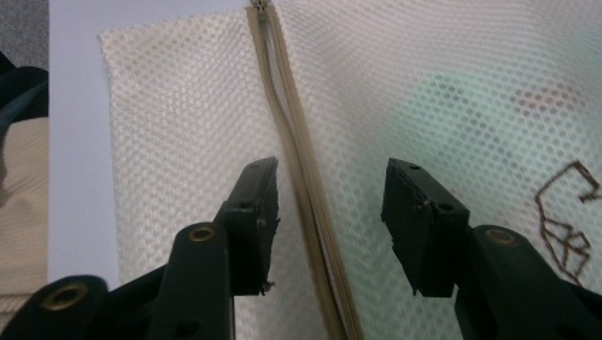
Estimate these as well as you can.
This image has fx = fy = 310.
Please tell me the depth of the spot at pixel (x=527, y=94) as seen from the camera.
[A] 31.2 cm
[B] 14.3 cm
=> B
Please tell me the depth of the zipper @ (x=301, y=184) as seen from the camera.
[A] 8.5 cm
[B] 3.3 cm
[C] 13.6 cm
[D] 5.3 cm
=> C
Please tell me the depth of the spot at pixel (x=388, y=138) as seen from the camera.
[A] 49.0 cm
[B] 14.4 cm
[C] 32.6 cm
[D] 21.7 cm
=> B
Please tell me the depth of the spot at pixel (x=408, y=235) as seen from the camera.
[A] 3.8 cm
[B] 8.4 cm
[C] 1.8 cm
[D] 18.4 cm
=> B
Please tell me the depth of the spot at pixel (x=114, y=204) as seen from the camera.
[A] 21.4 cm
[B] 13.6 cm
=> B
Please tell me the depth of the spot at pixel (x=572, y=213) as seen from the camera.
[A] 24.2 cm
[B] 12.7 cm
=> B
